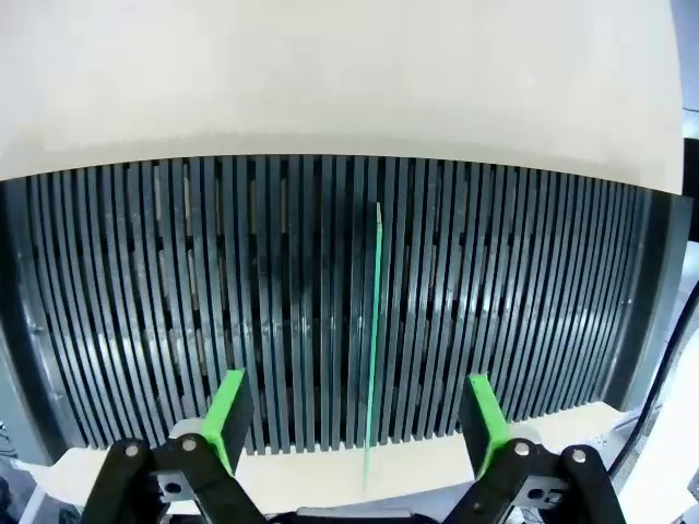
[request] For this image, determine the depth of the spot at pixel 14,203. Give it in mm. Answer in JSON.
[reply] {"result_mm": 151}
[request] Say the depth of the spot at pixel 113,355. Give it in mm. Answer in JSON.
[reply] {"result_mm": 188}
[request] Tell me which of the spot at pixel 311,215 and the spot at pixel 350,371 sits nearer to the lens. Answer in JSON.
[reply] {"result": "spot at pixel 311,215"}
